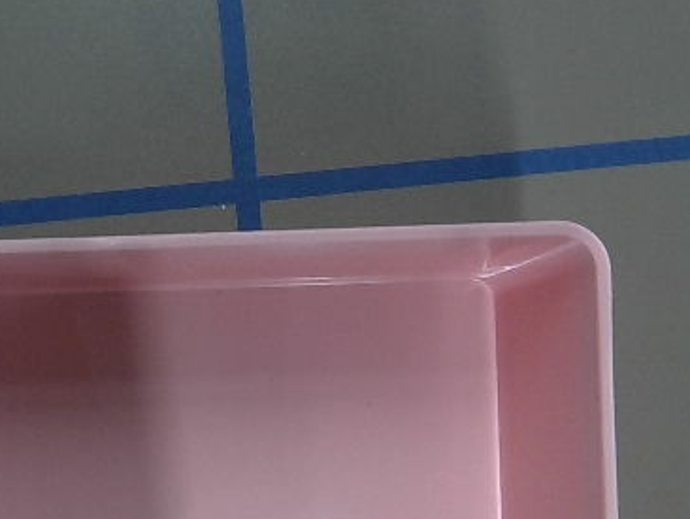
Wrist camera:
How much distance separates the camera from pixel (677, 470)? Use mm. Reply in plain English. Estimated at 361 mm.
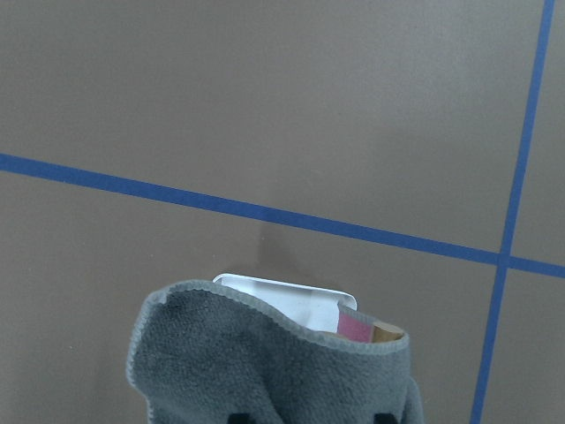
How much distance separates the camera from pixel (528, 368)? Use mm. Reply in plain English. Estimated at 341 mm.
